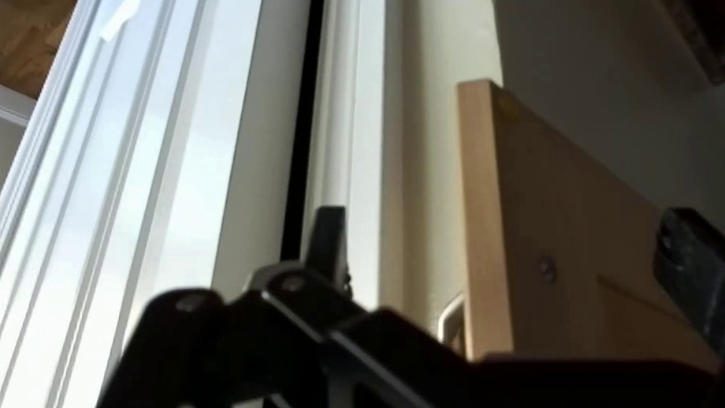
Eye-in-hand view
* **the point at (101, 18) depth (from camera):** 0.835 m.
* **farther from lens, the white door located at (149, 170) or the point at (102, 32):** The point at (102, 32).
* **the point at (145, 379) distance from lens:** 0.091 m.
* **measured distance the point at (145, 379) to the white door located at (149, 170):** 0.346 m.
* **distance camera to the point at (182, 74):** 0.438 m.
